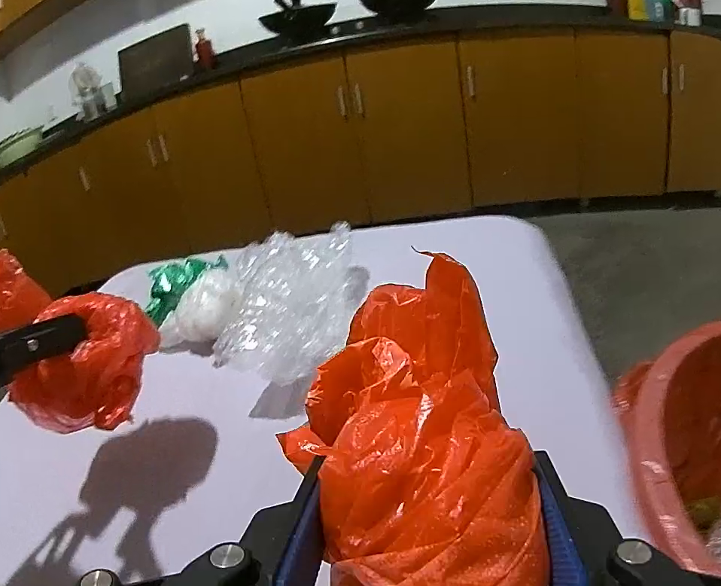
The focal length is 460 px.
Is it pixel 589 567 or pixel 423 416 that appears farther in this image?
pixel 423 416

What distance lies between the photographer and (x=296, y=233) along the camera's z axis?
177.5 cm

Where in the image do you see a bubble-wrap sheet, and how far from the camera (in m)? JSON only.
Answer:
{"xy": [290, 303], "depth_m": 0.294}

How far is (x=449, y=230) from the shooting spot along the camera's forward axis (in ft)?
1.52

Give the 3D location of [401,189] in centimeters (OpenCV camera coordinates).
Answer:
(14.2, -37.8, 166.1)

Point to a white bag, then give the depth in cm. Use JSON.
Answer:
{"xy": [204, 311], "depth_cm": 33.7}

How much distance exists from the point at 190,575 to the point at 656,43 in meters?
1.86

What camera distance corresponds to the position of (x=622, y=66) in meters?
1.32

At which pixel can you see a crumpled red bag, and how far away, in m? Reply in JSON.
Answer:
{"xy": [433, 462], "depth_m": 0.091}

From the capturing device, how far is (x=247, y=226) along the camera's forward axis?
177.2 centimetres

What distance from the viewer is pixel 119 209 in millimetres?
1762

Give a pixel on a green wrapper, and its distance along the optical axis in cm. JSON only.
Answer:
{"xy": [174, 285], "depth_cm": 40.2}

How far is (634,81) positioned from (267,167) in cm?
137.0

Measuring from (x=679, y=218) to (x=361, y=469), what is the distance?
1896 mm

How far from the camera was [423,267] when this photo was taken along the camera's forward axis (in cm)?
40.6

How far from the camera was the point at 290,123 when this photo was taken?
1.57 metres

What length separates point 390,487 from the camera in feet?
0.29

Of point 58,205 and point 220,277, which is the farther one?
point 58,205

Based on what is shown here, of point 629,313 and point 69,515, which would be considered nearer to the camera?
point 69,515

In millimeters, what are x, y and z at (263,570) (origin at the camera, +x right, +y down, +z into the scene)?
(-19, 48, 70)

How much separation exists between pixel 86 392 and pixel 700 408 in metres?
0.39
